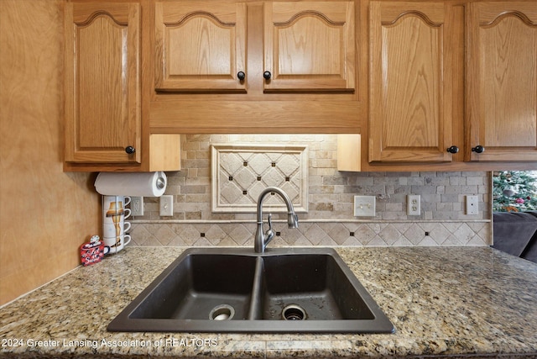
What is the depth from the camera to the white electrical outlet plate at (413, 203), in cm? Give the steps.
Edge pixels: (413, 194), (413, 215)
Actual size across the line of sight ≈ 11.7 cm
Apparent size = 215 − 194 = 21 px
Focal length ≈ 240 px
Depth = focal length × actual size / apparent size = 240 × 11.7 / 21 = 133.7 cm
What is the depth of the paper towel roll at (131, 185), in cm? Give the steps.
Edge pixels: (94, 184), (167, 184)
Actual size across the line of sight ≈ 33.6 cm
Apparent size = 167 − 94 = 73 px
Depth = focal length × actual size / apparent size = 240 × 33.6 / 73 = 110.5 cm
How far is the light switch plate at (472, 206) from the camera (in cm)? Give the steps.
Edge pixels: (472, 195), (472, 215)
Actual size across the line of sight ≈ 11.0 cm
Apparent size = 215 − 195 = 20 px
Depth = focal length × actual size / apparent size = 240 × 11.0 / 20 = 132.0 cm
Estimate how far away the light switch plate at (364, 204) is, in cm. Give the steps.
Edge pixels: (353, 206), (375, 206)
Actual size across the line of sight ≈ 12.2 cm
Apparent size = 375 − 353 = 22 px
Depth = focal length × actual size / apparent size = 240 × 12.2 / 22 = 133.1 cm
